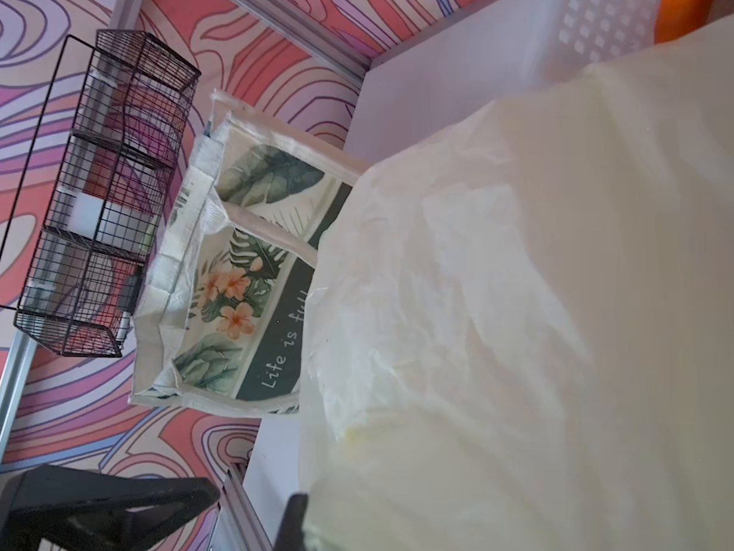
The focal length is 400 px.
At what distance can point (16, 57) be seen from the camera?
0.482 meters

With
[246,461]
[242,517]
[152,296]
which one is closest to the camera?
[152,296]

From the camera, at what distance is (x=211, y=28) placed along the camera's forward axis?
618 mm

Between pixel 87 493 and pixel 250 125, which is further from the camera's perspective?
pixel 250 125

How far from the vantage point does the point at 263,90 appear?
676 mm

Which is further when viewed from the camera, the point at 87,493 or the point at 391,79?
the point at 391,79

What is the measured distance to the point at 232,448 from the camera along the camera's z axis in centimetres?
71.1

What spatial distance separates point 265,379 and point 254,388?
0.051 feet

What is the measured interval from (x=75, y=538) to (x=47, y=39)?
2.033 ft

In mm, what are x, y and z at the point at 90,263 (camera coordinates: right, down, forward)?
(-404, -17, 531)

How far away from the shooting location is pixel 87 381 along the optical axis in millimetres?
569

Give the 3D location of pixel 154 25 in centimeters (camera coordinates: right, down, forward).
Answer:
(-32.3, -35.3, 57.2)

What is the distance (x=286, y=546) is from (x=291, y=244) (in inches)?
11.45

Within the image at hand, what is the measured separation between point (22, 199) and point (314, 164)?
1.519ft

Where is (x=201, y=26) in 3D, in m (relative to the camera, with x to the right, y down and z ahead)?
(-0.266, -0.369, 0.610)

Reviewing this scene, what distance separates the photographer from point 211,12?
0.616 m

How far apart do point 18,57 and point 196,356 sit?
47.4 centimetres

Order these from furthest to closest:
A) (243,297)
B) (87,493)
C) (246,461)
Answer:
(246,461)
(243,297)
(87,493)

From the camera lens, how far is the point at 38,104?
500mm

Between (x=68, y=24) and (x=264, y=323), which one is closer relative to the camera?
(x=264, y=323)

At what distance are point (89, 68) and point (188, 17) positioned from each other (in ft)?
0.575

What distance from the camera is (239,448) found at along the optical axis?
71.8 cm

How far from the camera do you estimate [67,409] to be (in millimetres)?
556
